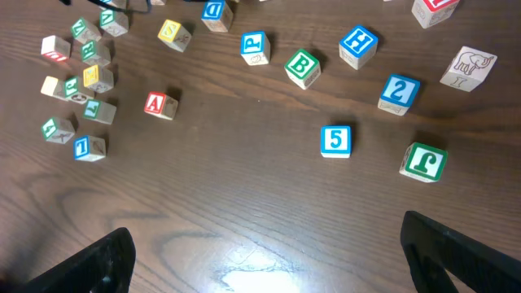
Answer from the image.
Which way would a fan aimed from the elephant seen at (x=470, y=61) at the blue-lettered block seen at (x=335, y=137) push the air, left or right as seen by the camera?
left
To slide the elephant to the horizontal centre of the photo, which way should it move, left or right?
left
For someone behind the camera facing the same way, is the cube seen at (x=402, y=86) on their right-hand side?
yes
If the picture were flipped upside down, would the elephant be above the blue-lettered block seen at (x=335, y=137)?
no
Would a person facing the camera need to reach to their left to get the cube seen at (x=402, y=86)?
yes
